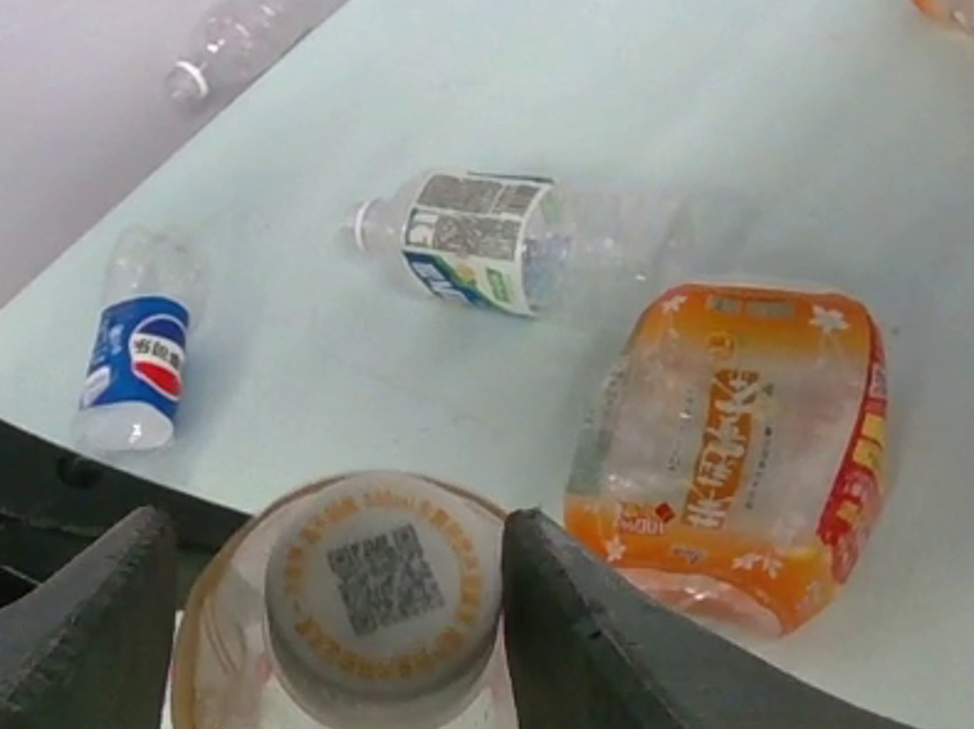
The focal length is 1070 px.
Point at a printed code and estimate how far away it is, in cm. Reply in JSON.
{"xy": [379, 567], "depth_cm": 12.7}
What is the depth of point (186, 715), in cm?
16.7
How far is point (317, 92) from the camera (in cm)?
80.0
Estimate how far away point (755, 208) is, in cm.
57.9
